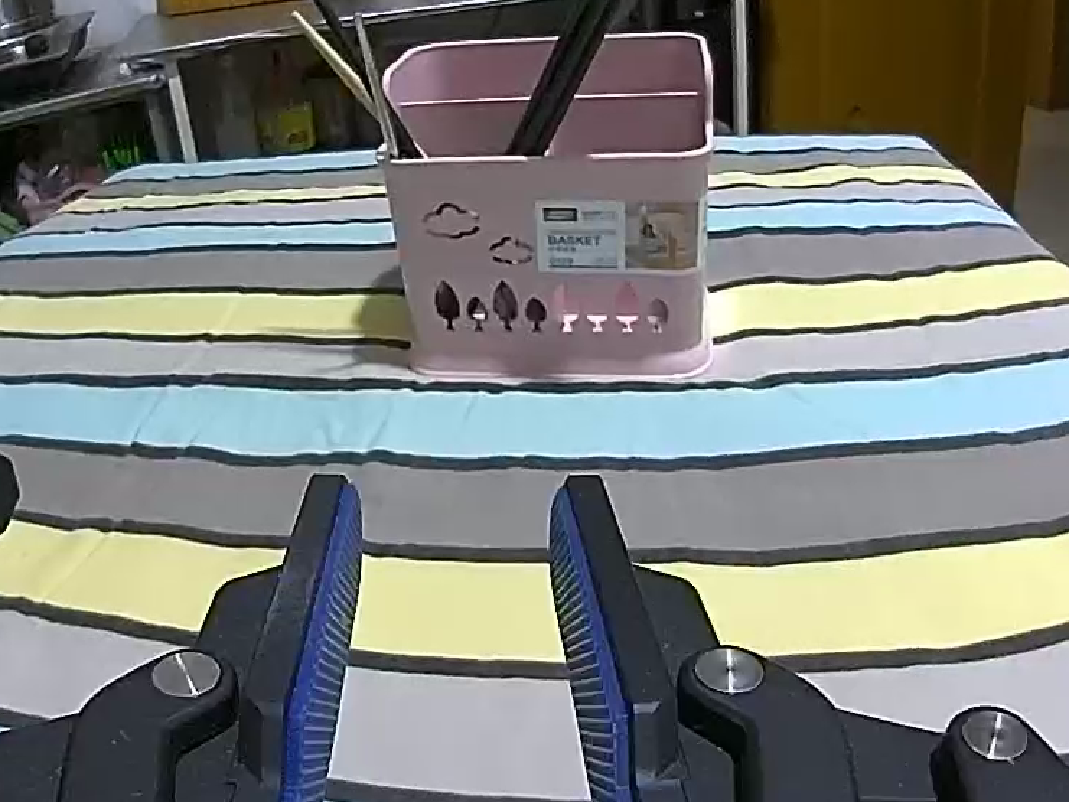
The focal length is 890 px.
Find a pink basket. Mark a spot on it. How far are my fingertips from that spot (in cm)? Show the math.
Where the fingertips would meet: at (455, 526), depth ≈ 12.9 cm
Pink basket: at (563, 260), depth ≈ 39.1 cm
Ahead = object depth - fingertip depth = 39.1 - 12.9 = 26.2 cm
Right of the fingertips ≈ 5.0 cm
Down from the fingertips ≈ -4.6 cm
Distance = sqrt(ahead^2 + right^2 + down^2) = sqrt(26.2^2 + 5.0^2 + (-4.6)^2) = 27.1 cm
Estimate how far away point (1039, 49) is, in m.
2.782
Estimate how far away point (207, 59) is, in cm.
158.9
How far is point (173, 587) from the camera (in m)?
0.309
